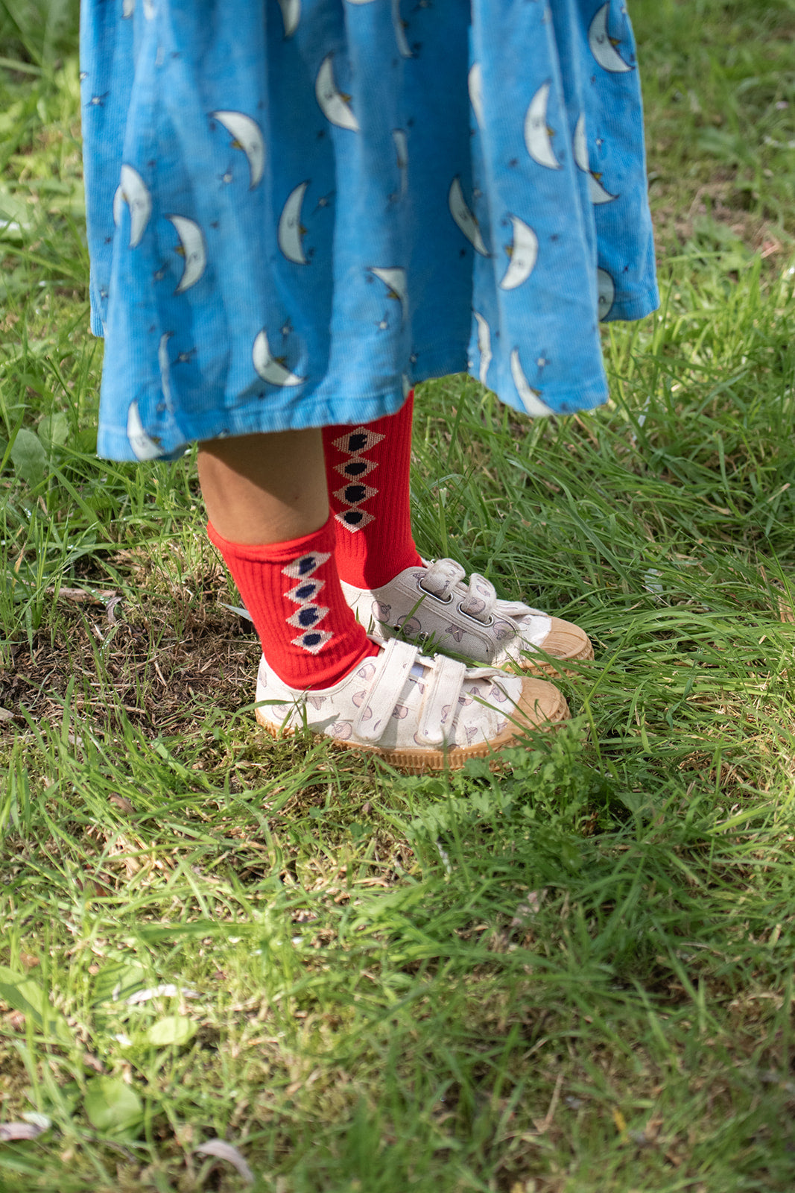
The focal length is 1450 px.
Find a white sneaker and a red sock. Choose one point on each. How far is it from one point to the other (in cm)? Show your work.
White sneaker: pixel (413, 707), depth ≈ 84.1 cm
Red sock: pixel (371, 498), depth ≈ 85.7 cm
Difference in the image plane ≈ 12.6 cm
Depth difference = 85.7 - 84.1 = 1.6 cm
Total distance = √(difference in the image plane² + depth difference²) = √(12.6² + 1.6²) = 12.7 cm
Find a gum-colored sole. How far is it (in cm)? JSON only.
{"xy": [421, 760], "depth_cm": 84.7}
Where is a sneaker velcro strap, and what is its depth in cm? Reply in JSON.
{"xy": [385, 690], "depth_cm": 83.2}
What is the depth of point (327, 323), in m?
0.693
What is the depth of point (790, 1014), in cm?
72.4
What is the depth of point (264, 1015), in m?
0.733
